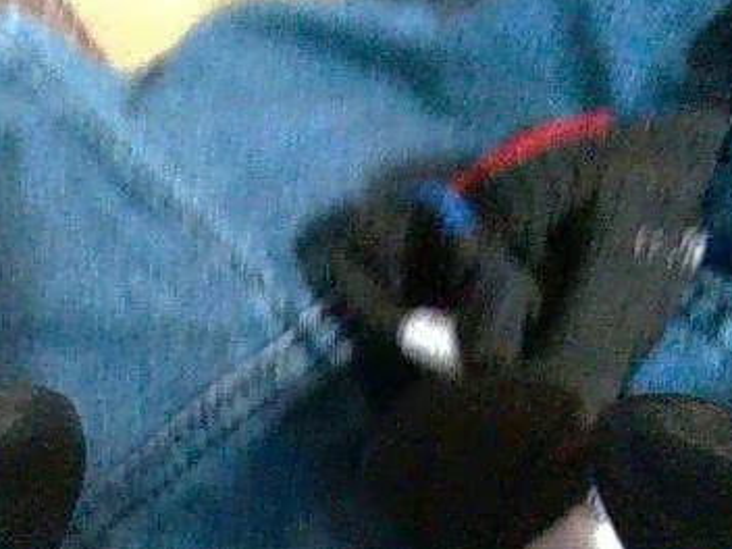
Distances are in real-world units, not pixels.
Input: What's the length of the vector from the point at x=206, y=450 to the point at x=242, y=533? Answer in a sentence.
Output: Between the point at x=206, y=450 and the point at x=242, y=533, the distance is 1.6 centimeters.
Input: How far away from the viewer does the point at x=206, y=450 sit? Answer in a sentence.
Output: In camera coordinates, the point at x=206, y=450 has a depth of 15.0 centimeters.
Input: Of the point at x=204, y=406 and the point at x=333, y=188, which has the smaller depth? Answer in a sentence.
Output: Comparing the point at x=204, y=406 and the point at x=333, y=188, the smaller distance from the camera belongs to the point at x=204, y=406.
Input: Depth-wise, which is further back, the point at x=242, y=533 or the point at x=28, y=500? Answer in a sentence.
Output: Of the point at x=242, y=533 and the point at x=28, y=500, the camera is farther from the point at x=242, y=533.
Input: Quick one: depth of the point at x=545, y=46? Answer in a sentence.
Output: The range from the camera to the point at x=545, y=46 is 18.5 centimeters.
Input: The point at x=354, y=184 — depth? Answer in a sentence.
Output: Along the camera's viewing axis, the point at x=354, y=184 is 17.8 centimeters out.
